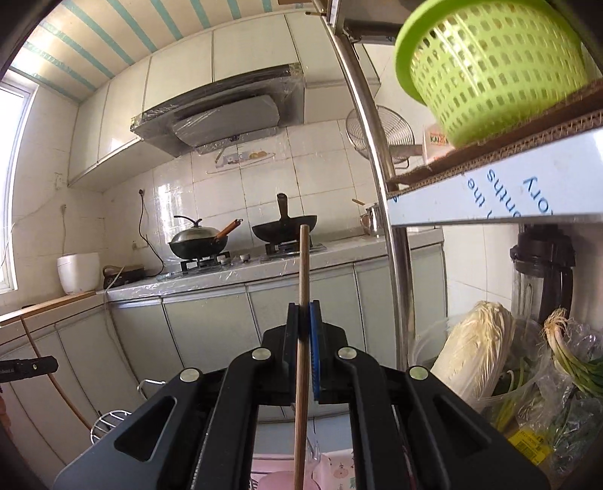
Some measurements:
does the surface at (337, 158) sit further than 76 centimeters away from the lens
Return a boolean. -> true
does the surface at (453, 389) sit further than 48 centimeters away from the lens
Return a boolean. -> false
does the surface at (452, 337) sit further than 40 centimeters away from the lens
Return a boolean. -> false
